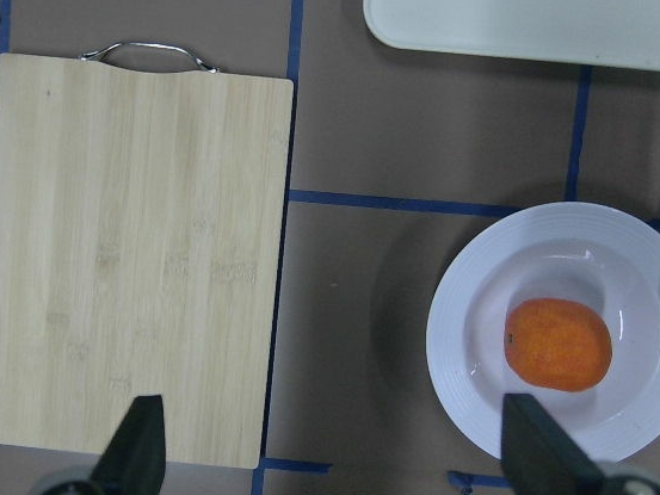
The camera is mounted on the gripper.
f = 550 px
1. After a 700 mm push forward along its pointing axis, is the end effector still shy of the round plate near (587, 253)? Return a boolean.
false
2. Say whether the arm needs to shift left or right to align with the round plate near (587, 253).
right
